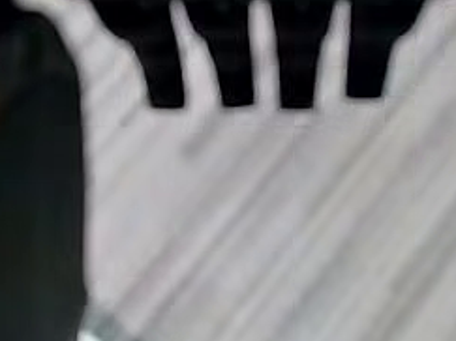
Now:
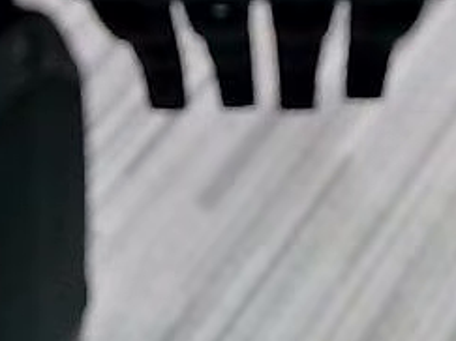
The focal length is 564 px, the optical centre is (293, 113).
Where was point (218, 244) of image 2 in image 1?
[201, 190]
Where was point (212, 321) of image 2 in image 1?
[192, 258]
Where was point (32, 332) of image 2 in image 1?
on the gripper
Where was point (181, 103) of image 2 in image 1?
on the gripper
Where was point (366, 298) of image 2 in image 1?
[326, 242]
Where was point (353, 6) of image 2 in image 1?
on the gripper
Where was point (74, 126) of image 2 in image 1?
on the gripper
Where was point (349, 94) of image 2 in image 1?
on the gripper
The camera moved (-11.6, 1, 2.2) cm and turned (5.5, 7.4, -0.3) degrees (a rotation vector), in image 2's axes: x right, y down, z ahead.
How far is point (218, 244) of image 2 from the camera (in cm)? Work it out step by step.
In image 1: (201, 190)
Lens distortion: small
Without the rotation = (201, 190) rotated by (-5.5, -7.4, 0.3) degrees = (121, 249)
Disparity in x = 121 - 218 = -97 px
Pixels from centre = 121 - 293 = -172 px
Depth = (focal length * move right - pixels from centre * move ahead) / disparity = (564 * (-11.6) - (-172) * 2.2) / (-97) = (-6542.4 - (-378.4)) / (-97) = -6164 / (-97) = 63.5 cm
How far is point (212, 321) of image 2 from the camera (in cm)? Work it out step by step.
In image 1: (192, 258)
Lens distortion: small
Without the rotation = (192, 258) rotated by (-5.5, -7.4, 0.3) degrees = (109, 323)
Disparity in x = 109 - 212 = -103 px
Pixels from centre = 109 - 293 = -184 px
Depth = (focal length * move right - pixels from centre * move ahead) / disparity = (564 * (-11.6) - (-184) * 2.2) / (-103) = (-6542.4 - (-404.8)) / (-103) = -6137.6 / (-103) = 59.6 cm
